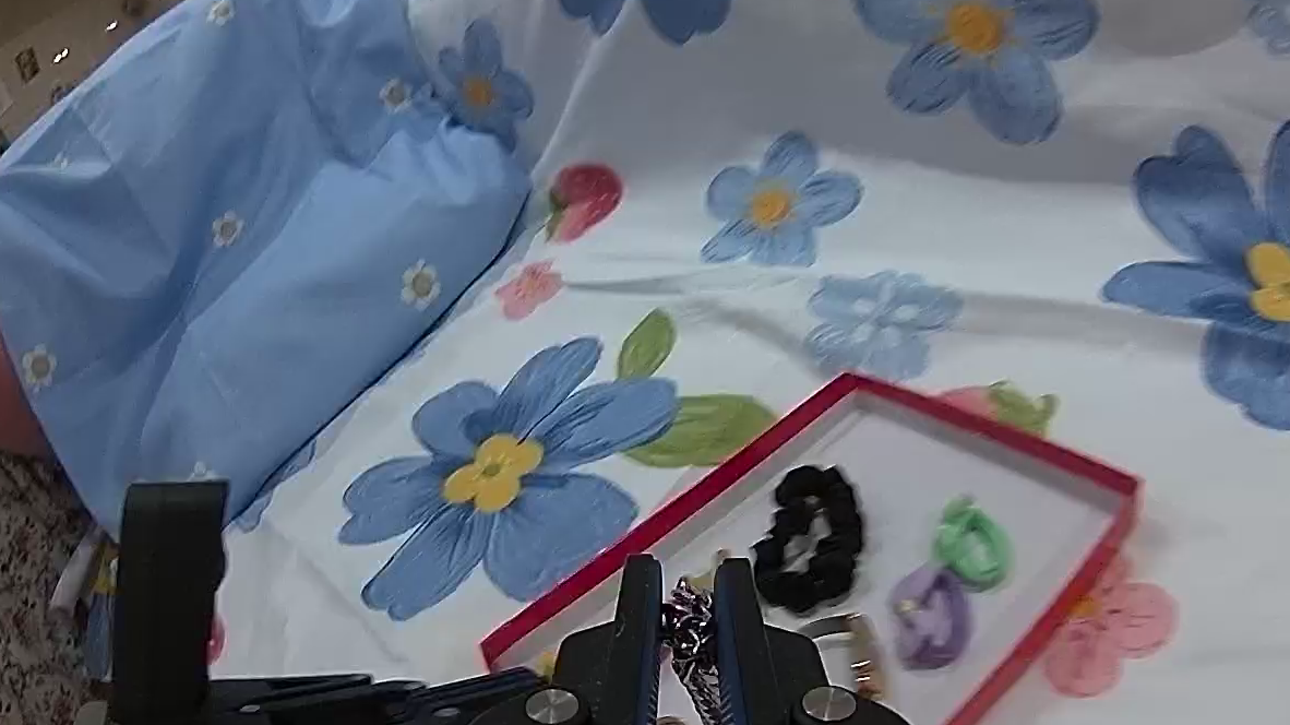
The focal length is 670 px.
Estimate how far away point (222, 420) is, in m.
0.569
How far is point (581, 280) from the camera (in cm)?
64.7
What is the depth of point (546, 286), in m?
0.664
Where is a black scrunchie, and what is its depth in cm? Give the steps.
Pixel: (808, 491)
Opposite edges: (771, 529), (860, 552)
Apparent span = sqrt((860 - 771)**2 + (552 - 529)**2) = 92 px
Actual span ~ 4.9 cm
Distance = focal length * actual span / apparent span = 670 * 4.9 / 92 = 35.7 cm
